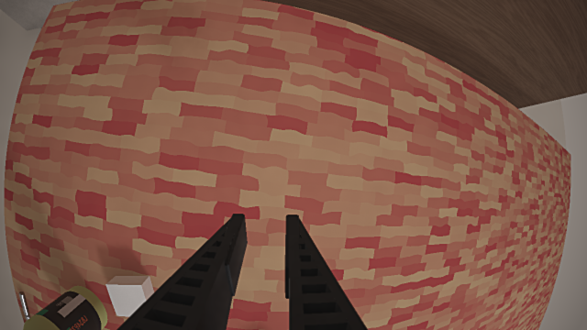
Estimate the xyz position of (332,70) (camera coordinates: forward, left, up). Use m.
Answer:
(0.215, -0.037, 0.091)

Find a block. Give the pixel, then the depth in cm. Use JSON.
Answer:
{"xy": [128, 292], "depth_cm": 14.5}

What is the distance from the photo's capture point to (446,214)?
241 millimetres

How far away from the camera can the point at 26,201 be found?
13.6 centimetres

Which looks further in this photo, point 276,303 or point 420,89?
point 420,89

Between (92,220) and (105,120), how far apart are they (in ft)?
0.30

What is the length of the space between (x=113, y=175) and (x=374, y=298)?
0.28 metres

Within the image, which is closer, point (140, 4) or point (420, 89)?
point (140, 4)

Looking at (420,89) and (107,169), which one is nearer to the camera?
(107,169)

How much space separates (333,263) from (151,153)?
0.615 ft

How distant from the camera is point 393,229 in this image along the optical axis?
0.22 m

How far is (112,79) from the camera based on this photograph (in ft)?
0.55

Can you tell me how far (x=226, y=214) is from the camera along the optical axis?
18.8 cm

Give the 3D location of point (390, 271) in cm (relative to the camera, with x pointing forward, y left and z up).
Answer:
(22.0, -10.2, -11.2)

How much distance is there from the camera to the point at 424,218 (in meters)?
0.23

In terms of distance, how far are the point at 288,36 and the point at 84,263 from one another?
0.30 m

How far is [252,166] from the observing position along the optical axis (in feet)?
0.64

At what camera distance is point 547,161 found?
33.9 centimetres
